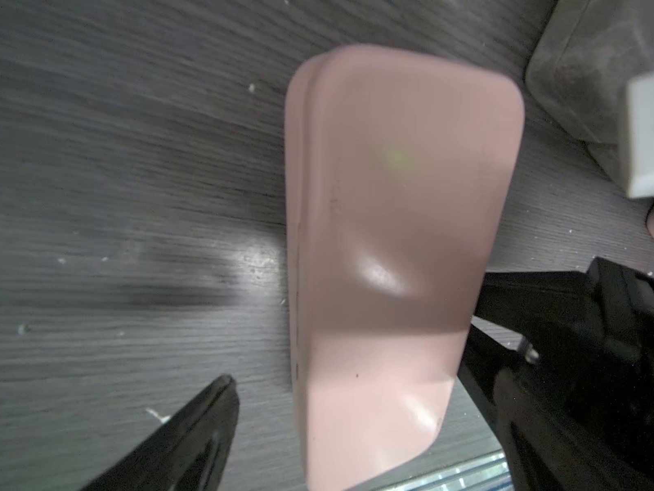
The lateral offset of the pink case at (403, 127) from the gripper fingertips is 1.0 centimeters to the right.
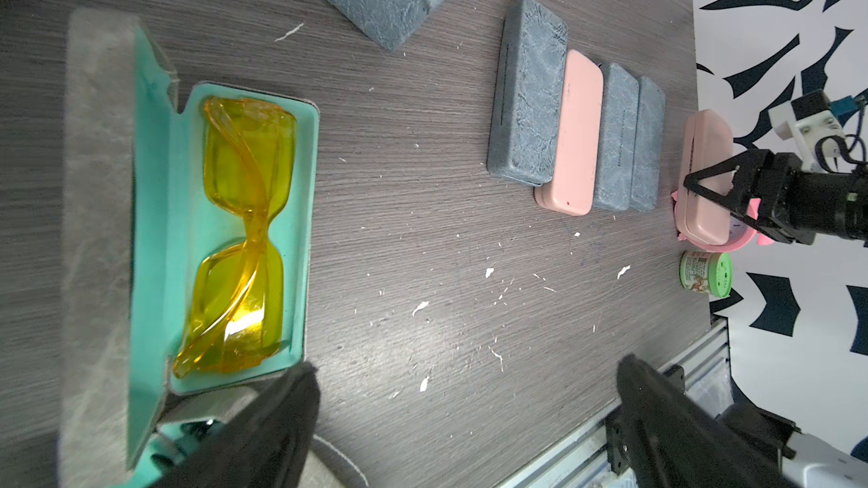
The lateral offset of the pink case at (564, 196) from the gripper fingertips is 10.4 centimeters to the right.
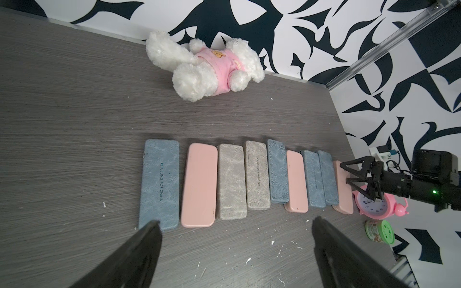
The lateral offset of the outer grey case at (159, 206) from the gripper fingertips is 13.6 centimeters to the left.
